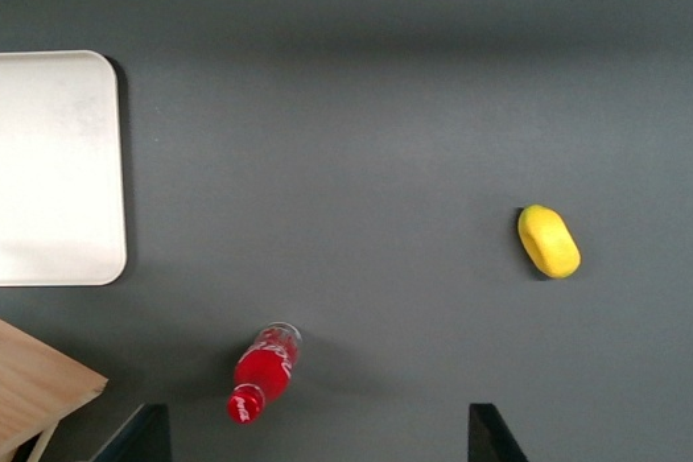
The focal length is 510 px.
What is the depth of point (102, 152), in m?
0.592
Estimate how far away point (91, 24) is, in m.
0.578
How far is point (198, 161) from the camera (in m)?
0.590
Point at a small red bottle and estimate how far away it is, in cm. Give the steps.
Pixel: (264, 367)
Edges: (241, 356), (284, 388)
Span in the image = √((284 - 241)² + (388 - 356)²) = 54 px
True span ≈ 5.1 cm
Distance = focal length · true span / span in the image = 510 · 5.1 / 54 = 48.2 cm
